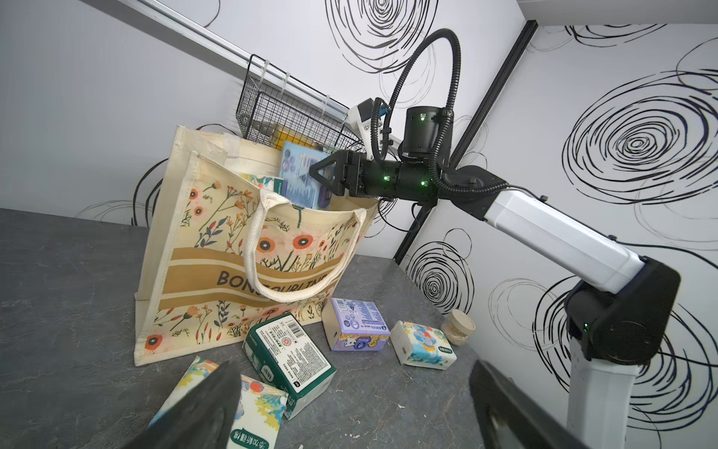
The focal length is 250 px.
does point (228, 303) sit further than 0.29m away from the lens yes
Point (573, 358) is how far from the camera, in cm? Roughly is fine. about 38cm
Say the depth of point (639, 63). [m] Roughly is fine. about 0.64m
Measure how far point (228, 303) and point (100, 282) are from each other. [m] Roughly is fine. about 0.23m
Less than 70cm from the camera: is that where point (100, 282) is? yes
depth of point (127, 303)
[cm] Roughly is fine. about 43cm
